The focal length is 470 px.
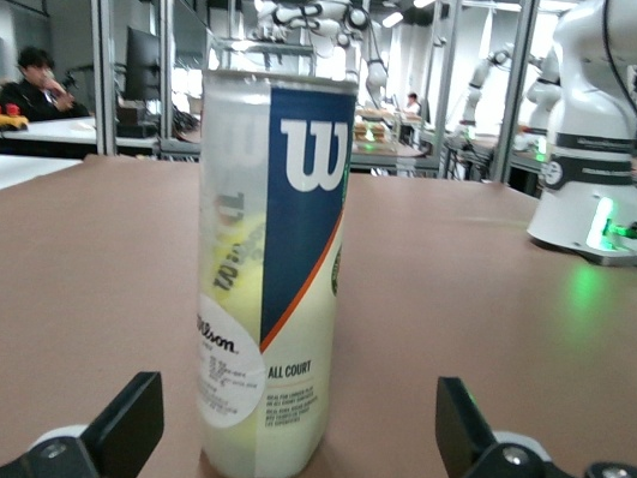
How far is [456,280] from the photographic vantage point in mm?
577

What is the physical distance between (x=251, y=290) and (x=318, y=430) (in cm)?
10.5

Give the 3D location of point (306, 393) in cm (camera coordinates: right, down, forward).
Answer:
(-0.6, 8.1, 24.6)

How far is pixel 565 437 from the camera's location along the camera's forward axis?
30.6 cm

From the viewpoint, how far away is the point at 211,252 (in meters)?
0.23

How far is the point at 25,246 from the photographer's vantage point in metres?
0.59

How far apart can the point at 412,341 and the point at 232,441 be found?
21.5 cm

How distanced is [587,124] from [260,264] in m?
0.65

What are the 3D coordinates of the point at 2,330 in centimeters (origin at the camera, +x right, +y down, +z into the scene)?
(-26.2, 7.6, 39.1)

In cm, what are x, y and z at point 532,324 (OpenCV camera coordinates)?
(21.6, 8.7, 46.5)

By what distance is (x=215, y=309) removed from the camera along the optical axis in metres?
0.23

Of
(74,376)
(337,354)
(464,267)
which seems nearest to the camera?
(74,376)

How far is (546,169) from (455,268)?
10.68 inches

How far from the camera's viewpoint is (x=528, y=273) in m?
0.62

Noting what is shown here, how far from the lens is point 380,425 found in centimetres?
30.7

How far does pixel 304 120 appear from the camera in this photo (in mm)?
198

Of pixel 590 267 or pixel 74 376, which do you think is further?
pixel 590 267

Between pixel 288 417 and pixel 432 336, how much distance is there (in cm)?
22.0

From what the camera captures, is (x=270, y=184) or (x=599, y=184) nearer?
(x=270, y=184)

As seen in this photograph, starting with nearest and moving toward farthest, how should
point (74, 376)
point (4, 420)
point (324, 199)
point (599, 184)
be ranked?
1. point (324, 199)
2. point (4, 420)
3. point (74, 376)
4. point (599, 184)

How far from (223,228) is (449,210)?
82.6 cm

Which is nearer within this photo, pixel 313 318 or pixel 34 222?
pixel 313 318

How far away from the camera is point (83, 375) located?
33.9 centimetres
